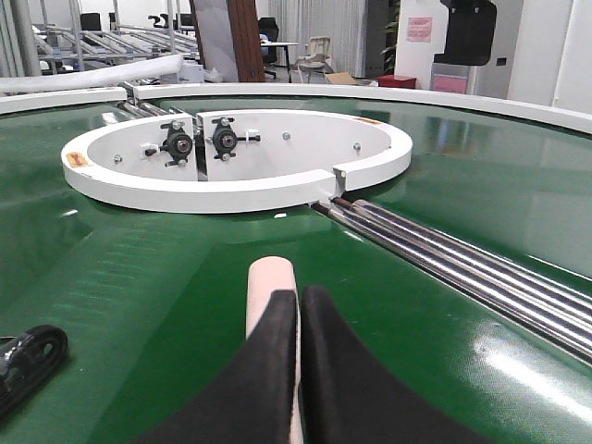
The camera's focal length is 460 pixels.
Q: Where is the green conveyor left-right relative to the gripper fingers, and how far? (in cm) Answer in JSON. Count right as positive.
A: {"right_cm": -14.8}
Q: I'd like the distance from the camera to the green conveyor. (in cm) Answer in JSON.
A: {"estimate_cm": 45.7}
